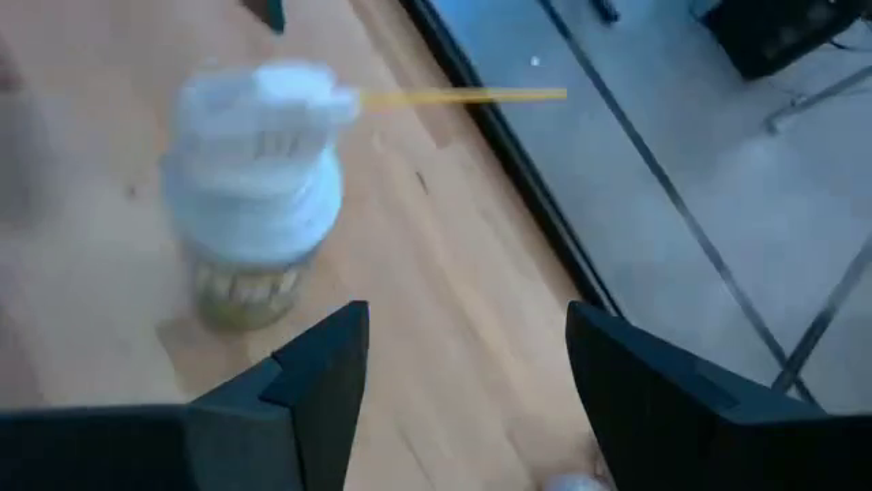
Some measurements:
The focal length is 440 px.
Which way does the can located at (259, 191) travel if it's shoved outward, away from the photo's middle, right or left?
left
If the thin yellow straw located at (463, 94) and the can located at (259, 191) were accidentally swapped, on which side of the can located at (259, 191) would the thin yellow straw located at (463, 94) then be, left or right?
left
